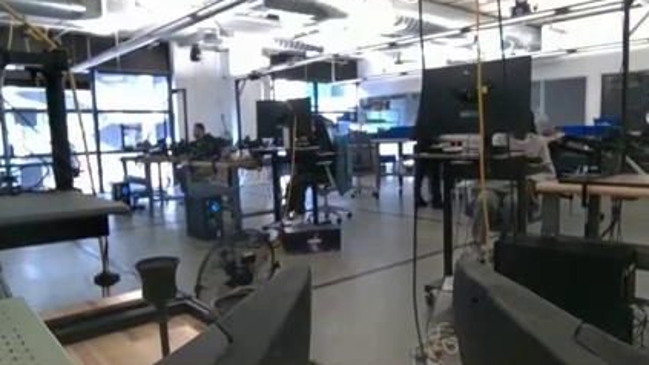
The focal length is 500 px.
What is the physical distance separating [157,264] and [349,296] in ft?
10.535

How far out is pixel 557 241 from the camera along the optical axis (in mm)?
2346

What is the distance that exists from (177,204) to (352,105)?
218.0 centimetres

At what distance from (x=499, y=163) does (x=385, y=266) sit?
1707mm

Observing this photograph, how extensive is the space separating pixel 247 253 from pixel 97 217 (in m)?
1.934

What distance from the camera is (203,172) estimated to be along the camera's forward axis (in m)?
5.356

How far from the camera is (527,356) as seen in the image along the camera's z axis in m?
0.072

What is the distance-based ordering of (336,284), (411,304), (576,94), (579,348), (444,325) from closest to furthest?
(579,348) → (444,325) → (411,304) → (336,284) → (576,94)

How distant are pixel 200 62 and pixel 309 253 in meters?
2.349

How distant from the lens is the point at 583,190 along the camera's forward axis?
2338mm

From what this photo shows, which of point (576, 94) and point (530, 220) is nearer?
point (530, 220)

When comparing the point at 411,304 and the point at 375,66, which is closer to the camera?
the point at 411,304

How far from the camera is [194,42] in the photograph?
5.246m

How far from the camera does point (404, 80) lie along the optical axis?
5.187 m

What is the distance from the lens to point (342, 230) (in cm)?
534.6

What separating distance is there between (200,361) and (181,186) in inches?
215.57

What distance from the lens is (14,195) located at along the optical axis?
127.6 cm

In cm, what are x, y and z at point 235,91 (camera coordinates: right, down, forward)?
(-93.9, -96.5, 531.8)

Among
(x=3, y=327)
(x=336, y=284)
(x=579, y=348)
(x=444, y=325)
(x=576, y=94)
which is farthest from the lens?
(x=576, y=94)

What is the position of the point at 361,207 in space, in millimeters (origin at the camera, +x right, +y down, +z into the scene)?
(425, 291, 5677)

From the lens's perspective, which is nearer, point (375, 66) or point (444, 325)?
point (444, 325)

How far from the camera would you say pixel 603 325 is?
7.047ft

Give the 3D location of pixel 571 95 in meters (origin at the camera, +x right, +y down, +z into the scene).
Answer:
(2.448, -0.859, 4.844)
